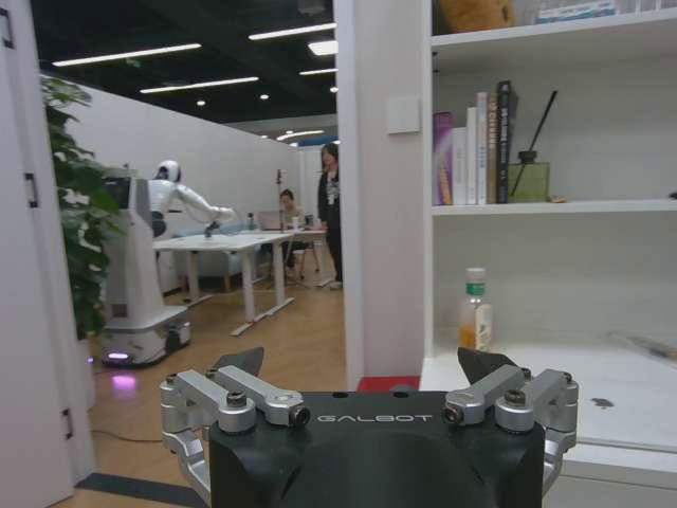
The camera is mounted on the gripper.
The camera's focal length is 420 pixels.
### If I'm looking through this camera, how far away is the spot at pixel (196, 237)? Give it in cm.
415 centimetres

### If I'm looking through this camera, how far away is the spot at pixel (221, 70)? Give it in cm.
562 centimetres

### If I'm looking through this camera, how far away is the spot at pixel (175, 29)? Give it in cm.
531 centimetres

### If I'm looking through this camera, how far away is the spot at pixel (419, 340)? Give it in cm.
120 centimetres

